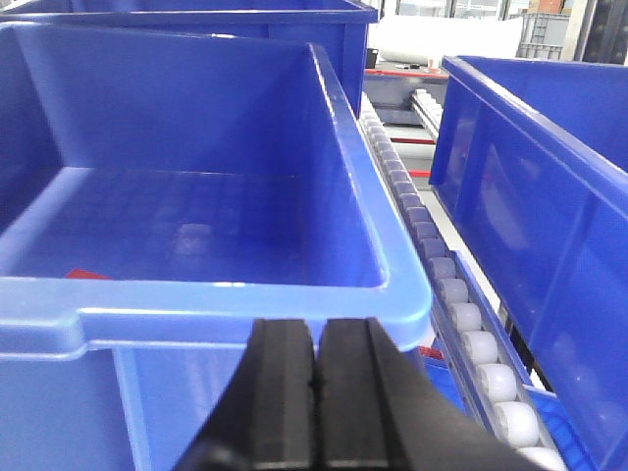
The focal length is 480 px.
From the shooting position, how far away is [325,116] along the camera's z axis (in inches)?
14.80

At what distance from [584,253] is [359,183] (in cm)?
17.2

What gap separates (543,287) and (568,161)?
0.101m

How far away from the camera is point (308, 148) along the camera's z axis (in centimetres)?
48.7

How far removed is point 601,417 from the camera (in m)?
0.307

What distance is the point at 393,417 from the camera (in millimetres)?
75

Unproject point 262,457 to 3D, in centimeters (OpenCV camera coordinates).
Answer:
(-0.7, 3.3, 6.7)

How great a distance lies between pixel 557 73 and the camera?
58.9cm

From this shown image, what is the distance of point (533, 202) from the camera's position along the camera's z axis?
0.395 m

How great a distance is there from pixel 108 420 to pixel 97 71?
46.9 cm

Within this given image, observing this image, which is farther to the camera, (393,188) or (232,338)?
(393,188)

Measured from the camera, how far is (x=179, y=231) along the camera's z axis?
498 millimetres

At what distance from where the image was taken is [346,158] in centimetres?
28.8

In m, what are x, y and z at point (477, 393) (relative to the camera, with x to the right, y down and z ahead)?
(0.131, 0.140, 0.388)

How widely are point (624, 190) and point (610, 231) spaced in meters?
0.030

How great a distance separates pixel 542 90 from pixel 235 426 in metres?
0.627

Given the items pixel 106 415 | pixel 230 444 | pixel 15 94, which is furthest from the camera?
pixel 15 94

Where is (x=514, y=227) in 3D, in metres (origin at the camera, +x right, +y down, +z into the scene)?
(0.176, 0.007, 0.425)

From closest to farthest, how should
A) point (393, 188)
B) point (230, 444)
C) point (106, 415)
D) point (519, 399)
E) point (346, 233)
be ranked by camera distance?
1. point (230, 444)
2. point (106, 415)
3. point (346, 233)
4. point (519, 399)
5. point (393, 188)

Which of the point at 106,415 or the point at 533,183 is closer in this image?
the point at 106,415

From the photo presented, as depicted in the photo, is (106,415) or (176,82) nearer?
(106,415)

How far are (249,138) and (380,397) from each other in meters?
0.545

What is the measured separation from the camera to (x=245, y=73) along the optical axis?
56.7 cm
